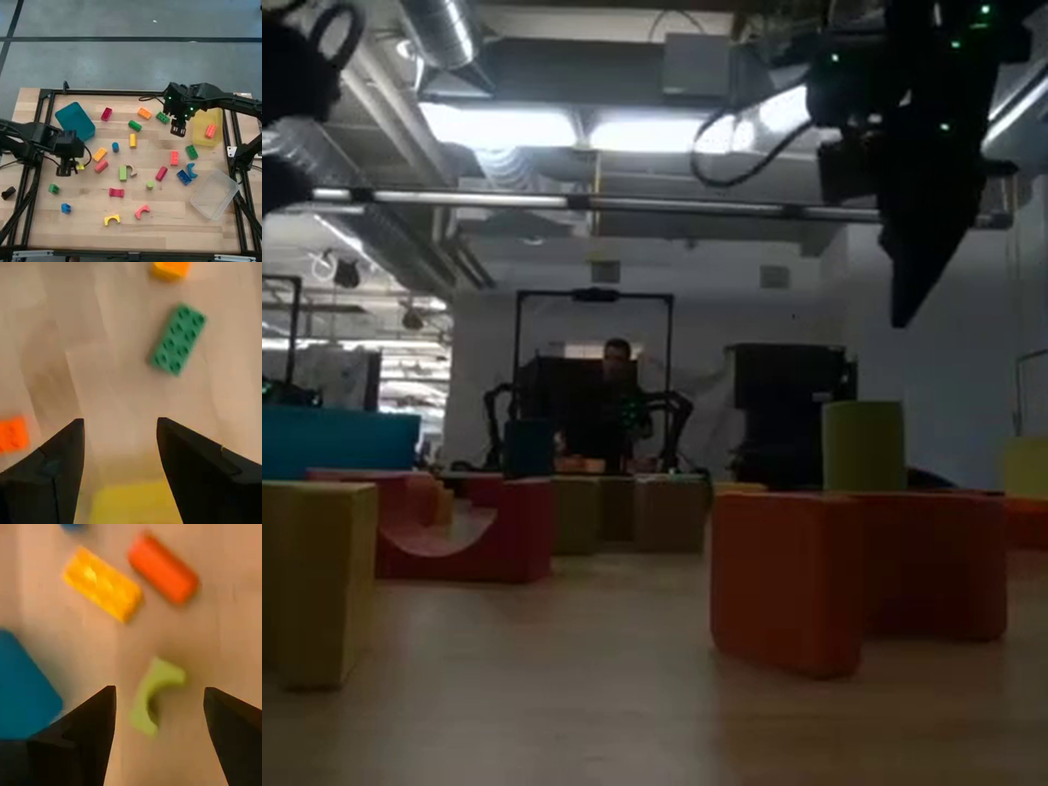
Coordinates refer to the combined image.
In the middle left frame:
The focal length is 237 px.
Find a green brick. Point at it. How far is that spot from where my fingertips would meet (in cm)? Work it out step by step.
Where the fingertips would meet: at (119, 433), depth ≈ 10.9 cm
Green brick: at (177, 339), depth ≈ 22.7 cm
Ahead = object depth - fingertip depth = 22.7 - 10.9 = 11.8 cm
Right of the fingertips ≈ 6.8 cm
Down from the fingertips ≈ -7.0 cm
Straight-line distance = √(ahead² + right² + down²) = √(11.8² + 6.8² + (-7.0)²) = 15.3 cm
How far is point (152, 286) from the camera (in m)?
0.239
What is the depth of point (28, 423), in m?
0.254
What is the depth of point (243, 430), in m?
0.264
